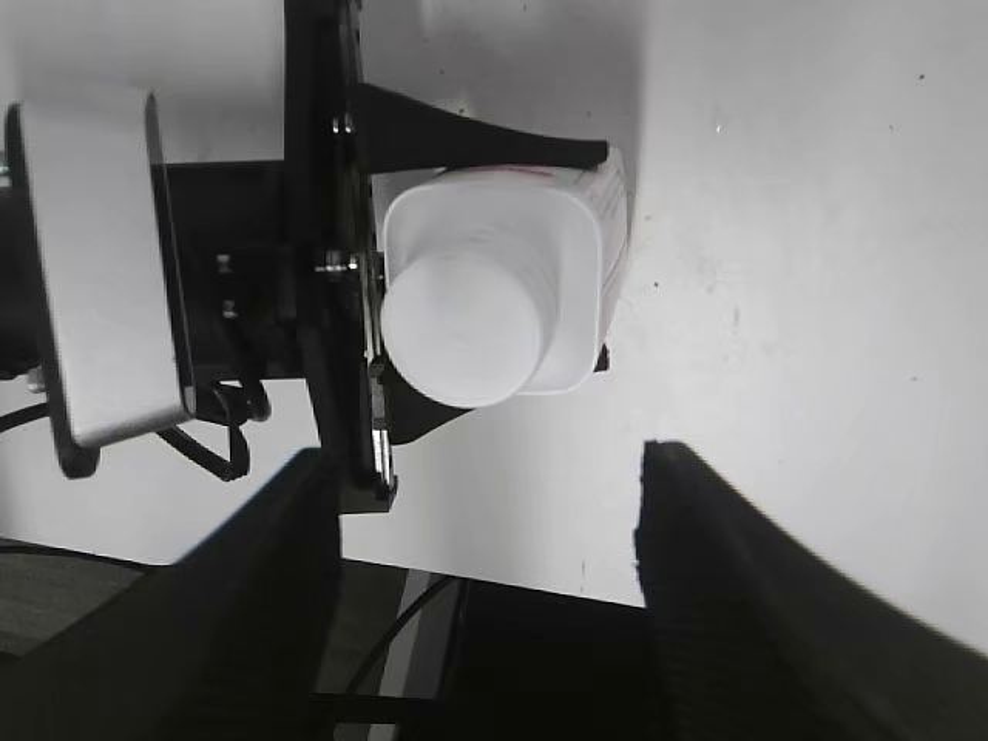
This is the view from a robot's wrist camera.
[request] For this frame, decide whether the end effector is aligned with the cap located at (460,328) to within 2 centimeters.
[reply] yes
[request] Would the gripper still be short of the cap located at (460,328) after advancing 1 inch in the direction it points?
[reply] yes
